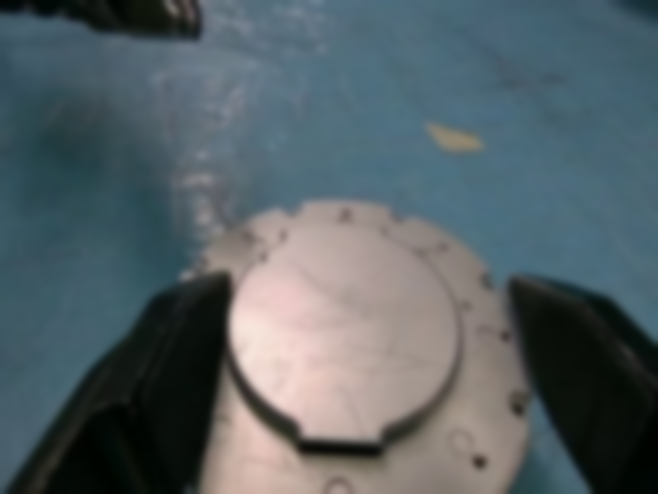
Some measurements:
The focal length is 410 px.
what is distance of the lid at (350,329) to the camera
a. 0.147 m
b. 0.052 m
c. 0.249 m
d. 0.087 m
d.
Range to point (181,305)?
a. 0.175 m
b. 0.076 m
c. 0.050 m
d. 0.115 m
b.
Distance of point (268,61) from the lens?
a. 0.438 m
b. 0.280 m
b.
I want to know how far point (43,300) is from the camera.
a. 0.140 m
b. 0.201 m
a.
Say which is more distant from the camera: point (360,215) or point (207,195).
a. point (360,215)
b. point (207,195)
b.
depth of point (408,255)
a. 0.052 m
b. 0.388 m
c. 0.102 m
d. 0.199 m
c.
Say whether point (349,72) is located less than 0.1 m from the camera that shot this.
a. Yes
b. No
b.
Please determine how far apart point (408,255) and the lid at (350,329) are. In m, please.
0.027 m
